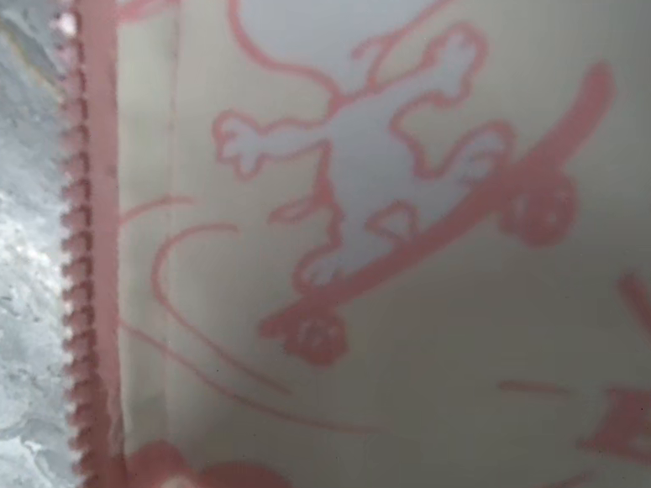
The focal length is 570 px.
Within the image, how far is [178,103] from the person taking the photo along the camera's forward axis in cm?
7.3

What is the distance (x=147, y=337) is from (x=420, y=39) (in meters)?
0.051

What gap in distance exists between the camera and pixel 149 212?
76mm

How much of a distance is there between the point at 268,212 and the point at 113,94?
0.083ft

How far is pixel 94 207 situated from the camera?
0.244 feet

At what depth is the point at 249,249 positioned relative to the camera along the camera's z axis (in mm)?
79

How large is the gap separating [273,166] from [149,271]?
0.022 m

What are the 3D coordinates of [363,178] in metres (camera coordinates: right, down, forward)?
(0.004, -0.008, 0.078)

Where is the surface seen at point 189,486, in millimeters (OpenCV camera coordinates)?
(-22, 37, 86)

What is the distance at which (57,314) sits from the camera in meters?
0.096

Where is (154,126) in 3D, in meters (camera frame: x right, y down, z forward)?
(-0.023, -0.015, 0.074)

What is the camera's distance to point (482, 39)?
7.5cm

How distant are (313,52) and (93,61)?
28mm

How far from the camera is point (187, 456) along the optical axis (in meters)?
0.085

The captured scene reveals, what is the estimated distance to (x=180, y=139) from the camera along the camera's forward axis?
7.4 centimetres

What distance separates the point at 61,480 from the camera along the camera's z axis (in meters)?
0.107

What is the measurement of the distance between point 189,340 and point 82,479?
0.086ft

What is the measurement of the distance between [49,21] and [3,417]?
2.83 inches
